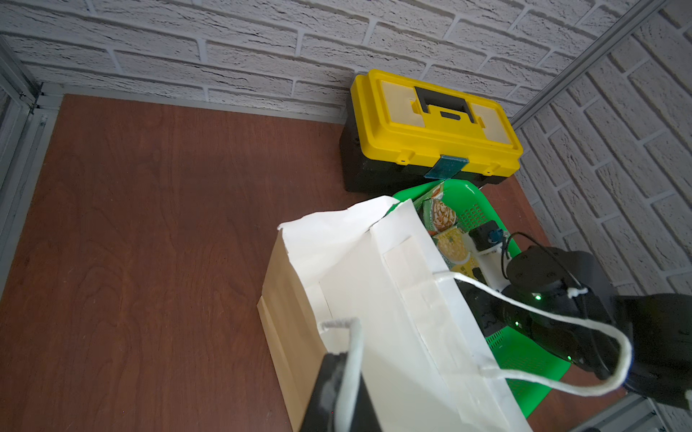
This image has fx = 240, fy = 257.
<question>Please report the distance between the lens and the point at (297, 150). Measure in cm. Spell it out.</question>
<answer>Fifty-five centimetres</answer>
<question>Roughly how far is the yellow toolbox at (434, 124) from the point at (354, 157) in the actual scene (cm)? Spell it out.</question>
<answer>Sixteen centimetres</answer>
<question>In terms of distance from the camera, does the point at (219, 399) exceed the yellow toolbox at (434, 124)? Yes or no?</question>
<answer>No</answer>
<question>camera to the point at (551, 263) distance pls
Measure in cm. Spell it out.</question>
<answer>Twenty-eight centimetres</answer>
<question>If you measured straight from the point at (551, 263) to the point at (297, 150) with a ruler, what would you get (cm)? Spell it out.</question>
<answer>Forty-eight centimetres</answer>
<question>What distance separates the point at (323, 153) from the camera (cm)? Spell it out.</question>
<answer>Fifty-seven centimetres</answer>
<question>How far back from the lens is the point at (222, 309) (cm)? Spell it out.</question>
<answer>Thirty-seven centimetres</answer>
